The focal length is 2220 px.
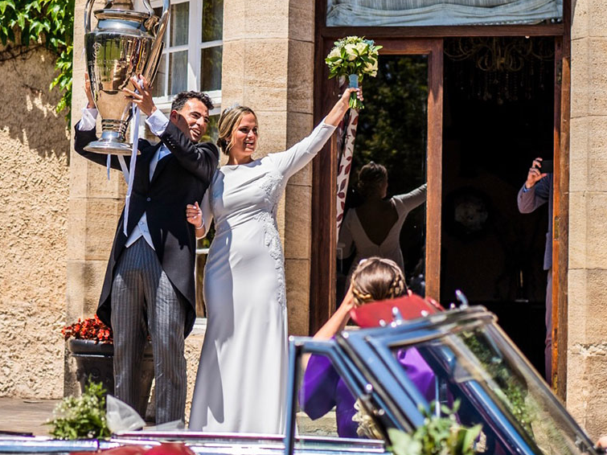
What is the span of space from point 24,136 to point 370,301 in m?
11.7

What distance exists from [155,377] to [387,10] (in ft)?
14.0

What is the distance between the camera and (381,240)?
15876 mm

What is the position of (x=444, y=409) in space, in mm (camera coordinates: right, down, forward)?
(326, 422, 5155)

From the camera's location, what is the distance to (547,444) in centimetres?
605

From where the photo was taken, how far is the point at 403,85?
2291 centimetres

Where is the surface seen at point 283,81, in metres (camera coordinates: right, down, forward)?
(-0.13, -0.93, 14.13)

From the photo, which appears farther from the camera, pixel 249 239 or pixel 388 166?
pixel 388 166

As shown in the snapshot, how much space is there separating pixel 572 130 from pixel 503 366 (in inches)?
311

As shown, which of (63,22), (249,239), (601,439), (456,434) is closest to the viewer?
(456,434)

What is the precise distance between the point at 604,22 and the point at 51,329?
6331 mm

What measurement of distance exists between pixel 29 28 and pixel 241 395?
25.2ft

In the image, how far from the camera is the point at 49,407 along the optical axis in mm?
17016

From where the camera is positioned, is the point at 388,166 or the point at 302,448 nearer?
the point at 302,448

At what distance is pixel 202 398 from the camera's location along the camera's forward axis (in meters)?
11.2

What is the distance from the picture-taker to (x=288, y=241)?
1416cm

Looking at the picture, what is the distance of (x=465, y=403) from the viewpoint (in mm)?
6086

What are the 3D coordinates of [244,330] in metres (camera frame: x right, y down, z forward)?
(-0.29, 0.52, 11.08)

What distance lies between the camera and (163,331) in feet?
36.7

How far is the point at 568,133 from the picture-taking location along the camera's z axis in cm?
1392

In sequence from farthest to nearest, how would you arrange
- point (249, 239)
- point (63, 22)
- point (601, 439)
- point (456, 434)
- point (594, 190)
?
point (63, 22) > point (594, 190) > point (249, 239) > point (601, 439) > point (456, 434)

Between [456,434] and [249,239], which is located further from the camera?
[249,239]

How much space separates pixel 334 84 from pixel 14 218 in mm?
4588
